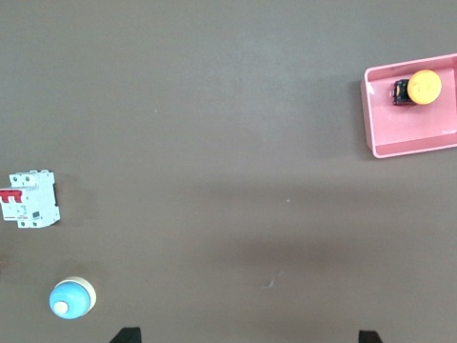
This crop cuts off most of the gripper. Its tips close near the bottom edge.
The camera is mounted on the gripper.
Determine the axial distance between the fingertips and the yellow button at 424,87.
About 28cm
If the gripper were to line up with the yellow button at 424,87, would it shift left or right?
Right
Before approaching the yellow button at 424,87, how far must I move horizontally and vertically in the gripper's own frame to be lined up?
Right by 18cm, up by 17cm
